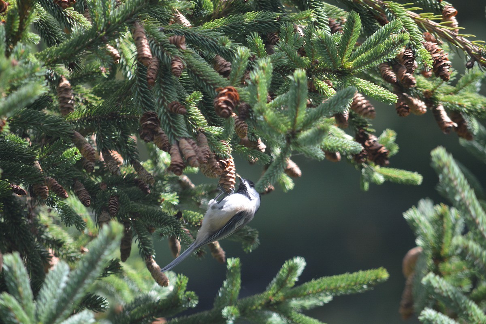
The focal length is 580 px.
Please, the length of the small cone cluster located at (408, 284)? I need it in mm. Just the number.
83
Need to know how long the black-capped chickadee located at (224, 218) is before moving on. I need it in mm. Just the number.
118
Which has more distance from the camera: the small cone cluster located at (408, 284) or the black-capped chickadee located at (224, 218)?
small cone cluster
